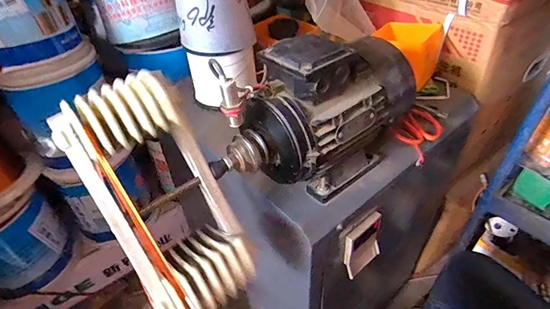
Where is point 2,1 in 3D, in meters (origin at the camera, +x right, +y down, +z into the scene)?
(-0.416, -0.233, 0.526)

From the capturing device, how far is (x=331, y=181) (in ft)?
1.545

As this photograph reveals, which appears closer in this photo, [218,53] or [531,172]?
[218,53]

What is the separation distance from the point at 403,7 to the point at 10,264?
0.928 meters

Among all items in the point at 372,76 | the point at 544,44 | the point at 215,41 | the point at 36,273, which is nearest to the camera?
the point at 372,76

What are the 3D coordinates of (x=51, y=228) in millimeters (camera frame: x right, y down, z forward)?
(-497, 165, 764)

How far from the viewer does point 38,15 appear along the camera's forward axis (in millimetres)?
565

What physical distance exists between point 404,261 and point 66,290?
2.850 ft

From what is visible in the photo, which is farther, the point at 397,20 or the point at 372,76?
the point at 397,20

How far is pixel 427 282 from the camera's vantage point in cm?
95.1

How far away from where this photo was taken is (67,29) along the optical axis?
0.618 meters

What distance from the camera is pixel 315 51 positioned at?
404 millimetres

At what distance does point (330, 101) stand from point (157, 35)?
0.423 m

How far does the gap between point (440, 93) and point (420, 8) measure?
151 mm

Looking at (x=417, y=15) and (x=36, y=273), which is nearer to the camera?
(x=417, y=15)

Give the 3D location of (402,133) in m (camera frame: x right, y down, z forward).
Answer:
(0.201, -0.033, 0.543)

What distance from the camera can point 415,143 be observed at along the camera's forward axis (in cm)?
53.0

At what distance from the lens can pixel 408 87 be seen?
473 mm

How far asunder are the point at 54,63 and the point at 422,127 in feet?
2.116

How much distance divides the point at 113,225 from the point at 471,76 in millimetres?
591

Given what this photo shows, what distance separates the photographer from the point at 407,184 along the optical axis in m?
0.878

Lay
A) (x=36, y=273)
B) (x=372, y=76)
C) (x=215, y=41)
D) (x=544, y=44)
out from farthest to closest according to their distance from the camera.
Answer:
(x=36, y=273)
(x=544, y=44)
(x=215, y=41)
(x=372, y=76)

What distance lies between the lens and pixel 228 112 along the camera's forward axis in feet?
1.252
